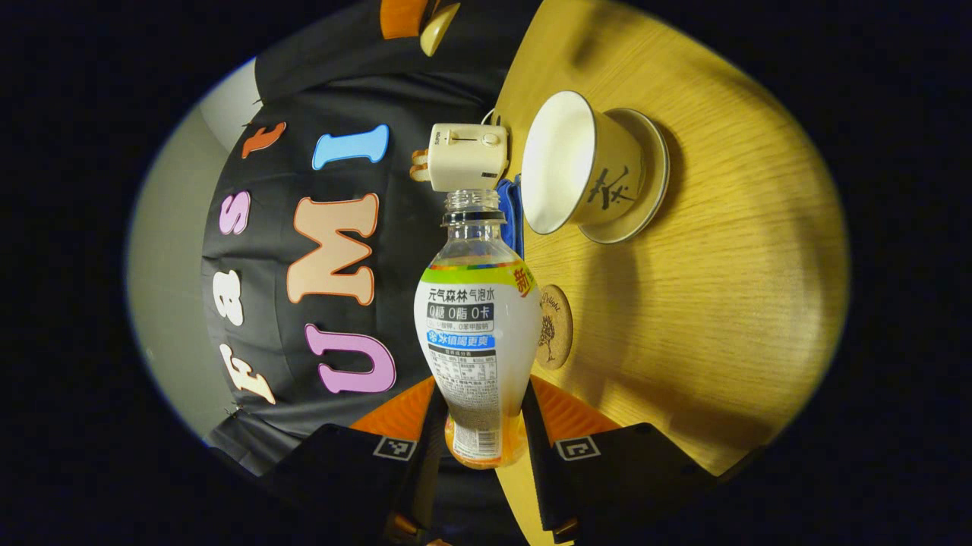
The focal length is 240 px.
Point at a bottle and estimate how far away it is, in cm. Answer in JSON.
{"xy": [477, 294], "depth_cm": 8.3}
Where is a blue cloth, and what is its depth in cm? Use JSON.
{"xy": [507, 188], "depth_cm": 31.6}
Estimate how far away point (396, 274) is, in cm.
66.8
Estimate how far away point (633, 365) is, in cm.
10.0
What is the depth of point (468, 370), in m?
0.086
